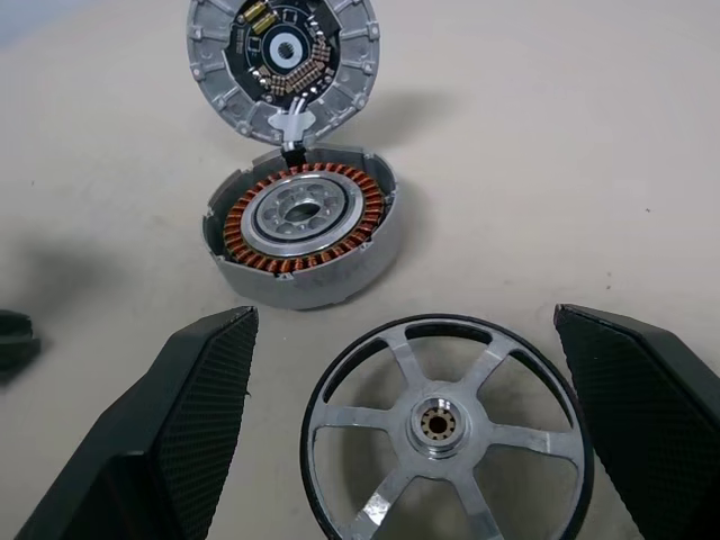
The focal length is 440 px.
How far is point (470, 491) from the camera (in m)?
0.11
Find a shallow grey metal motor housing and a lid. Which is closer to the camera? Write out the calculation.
Shallow grey metal motor housing: at (329, 284), depth ≈ 18.1 cm
Lid: at (286, 68), depth ≈ 21.6 cm
Comparison: 18.1 < 21.6
Answer: shallow grey metal motor housing
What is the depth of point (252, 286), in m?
0.19
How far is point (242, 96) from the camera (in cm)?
21.6
